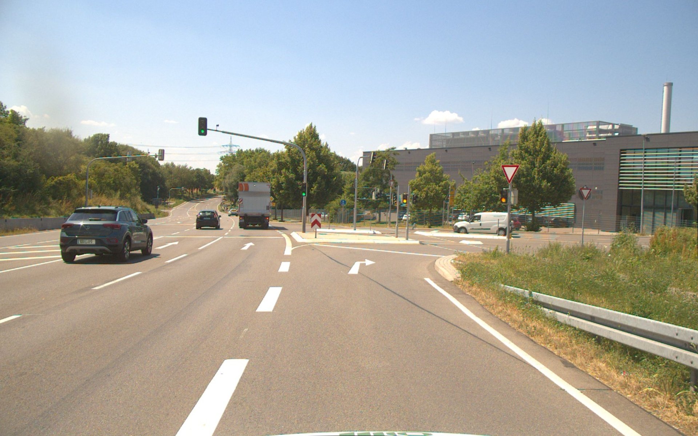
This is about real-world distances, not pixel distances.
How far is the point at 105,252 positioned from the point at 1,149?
108 feet

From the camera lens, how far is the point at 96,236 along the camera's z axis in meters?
15.6

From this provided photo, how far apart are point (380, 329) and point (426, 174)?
54155 millimetres

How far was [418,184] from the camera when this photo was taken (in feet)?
203

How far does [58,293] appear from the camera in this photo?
10697 millimetres

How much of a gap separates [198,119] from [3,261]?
64.9 feet

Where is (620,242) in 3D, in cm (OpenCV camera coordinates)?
(1179, 120, 2602)

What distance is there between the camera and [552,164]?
5345cm

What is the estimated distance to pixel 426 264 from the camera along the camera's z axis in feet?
57.6

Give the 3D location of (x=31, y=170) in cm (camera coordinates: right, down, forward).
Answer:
(-2454, -316, 4455)

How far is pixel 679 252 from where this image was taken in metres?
23.2

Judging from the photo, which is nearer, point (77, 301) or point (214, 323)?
point (214, 323)

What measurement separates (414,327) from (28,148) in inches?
1818

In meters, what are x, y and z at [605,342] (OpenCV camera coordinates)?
(2.84, 1.38, 6.65)

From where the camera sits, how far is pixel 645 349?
603 centimetres

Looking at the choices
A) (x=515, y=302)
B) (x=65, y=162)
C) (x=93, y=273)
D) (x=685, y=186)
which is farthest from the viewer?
(x=65, y=162)

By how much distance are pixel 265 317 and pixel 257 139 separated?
96.0ft

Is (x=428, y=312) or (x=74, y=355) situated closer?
(x=74, y=355)

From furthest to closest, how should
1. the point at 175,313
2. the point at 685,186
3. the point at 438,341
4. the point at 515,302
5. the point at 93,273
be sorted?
the point at 685,186, the point at 93,273, the point at 515,302, the point at 175,313, the point at 438,341

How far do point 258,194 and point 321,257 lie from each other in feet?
91.6

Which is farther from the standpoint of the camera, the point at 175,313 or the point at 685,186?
the point at 685,186

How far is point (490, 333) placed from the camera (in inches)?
299

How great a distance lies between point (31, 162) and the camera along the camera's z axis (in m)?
44.7
